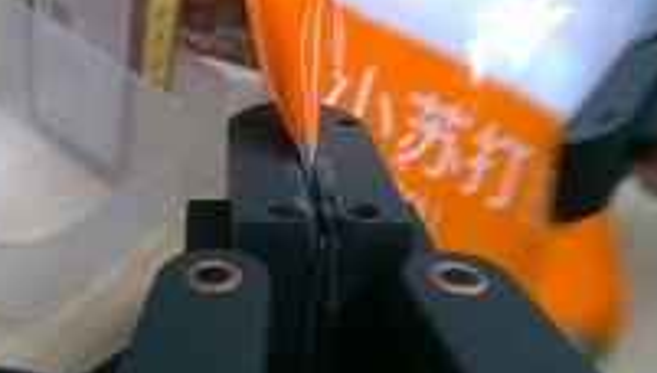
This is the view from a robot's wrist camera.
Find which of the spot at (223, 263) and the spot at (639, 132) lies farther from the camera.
The spot at (639, 132)

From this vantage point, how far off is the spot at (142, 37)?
About 0.249 m

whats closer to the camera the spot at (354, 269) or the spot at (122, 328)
The spot at (354, 269)

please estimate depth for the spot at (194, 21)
About 0.272 m

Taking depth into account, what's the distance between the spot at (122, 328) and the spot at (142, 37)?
About 0.106 m

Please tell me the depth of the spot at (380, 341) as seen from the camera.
About 0.085 m

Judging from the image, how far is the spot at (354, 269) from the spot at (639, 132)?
About 0.111 m

